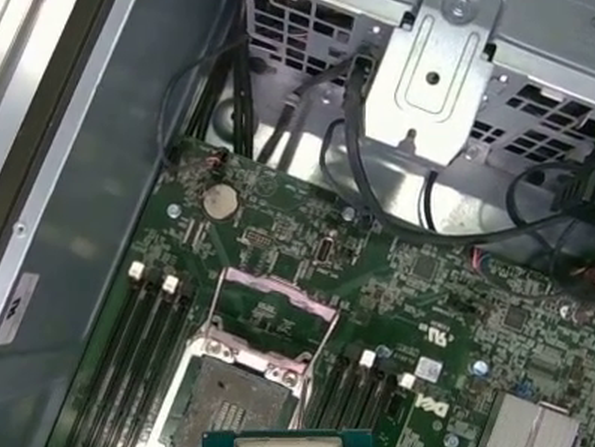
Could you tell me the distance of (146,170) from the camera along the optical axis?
12.92 inches

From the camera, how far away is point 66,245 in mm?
246

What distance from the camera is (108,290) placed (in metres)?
0.33

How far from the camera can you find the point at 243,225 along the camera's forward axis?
0.34 meters

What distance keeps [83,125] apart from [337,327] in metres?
0.19

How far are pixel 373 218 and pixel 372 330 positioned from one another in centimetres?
6.4

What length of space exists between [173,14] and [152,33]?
0.03 meters

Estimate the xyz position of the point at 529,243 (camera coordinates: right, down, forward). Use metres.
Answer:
(0.138, 0.013, 0.363)

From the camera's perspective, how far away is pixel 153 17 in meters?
0.24

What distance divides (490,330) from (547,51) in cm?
15.0

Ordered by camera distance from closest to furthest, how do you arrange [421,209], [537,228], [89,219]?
[89,219] → [537,228] → [421,209]

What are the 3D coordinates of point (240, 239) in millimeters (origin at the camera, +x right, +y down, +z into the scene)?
(-33, 9, 343)

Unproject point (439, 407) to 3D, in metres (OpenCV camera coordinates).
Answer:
(0.080, 0.103, 0.333)

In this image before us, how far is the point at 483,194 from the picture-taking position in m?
0.37

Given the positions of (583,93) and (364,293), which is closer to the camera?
(583,93)

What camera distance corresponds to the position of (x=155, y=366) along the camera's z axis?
0.33 metres

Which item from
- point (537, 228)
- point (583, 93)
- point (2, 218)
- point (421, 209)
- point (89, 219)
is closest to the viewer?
point (2, 218)

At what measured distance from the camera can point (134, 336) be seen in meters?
0.33

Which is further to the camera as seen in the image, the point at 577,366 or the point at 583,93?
the point at 577,366

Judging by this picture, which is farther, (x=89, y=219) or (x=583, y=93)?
(x=583, y=93)

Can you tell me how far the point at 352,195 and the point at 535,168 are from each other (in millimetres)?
100

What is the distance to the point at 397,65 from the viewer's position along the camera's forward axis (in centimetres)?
27.7

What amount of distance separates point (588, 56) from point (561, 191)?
63mm
